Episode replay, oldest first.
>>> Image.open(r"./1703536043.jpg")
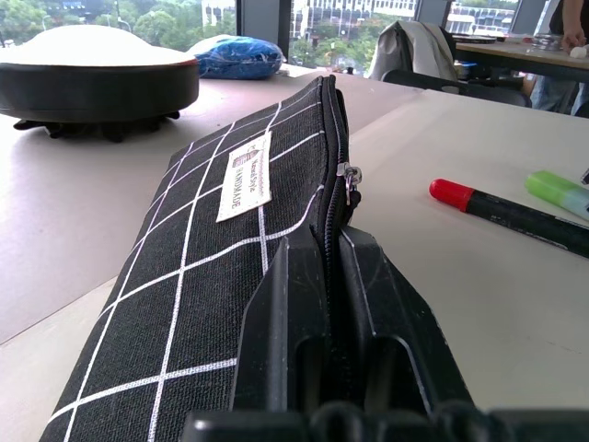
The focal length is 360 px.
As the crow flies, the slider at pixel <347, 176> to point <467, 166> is 292 mm.
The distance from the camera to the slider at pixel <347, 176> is 114 mm.
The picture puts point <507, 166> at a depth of 366 mm.
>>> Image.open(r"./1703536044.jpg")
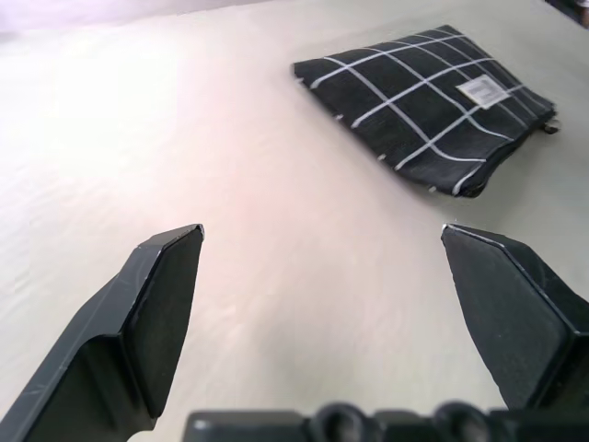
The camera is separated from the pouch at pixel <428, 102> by 245 mm.
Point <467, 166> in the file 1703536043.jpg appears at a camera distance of 358 mm.
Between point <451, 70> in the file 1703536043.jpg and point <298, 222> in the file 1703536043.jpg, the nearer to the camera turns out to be point <298, 222> in the file 1703536043.jpg.
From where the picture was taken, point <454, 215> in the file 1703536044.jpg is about 208 mm away.
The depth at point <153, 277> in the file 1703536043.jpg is 143 mm.
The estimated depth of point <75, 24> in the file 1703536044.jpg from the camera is 195 mm.
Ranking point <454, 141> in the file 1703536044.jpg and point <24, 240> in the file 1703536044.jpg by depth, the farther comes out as point <454, 141> in the file 1703536044.jpg.
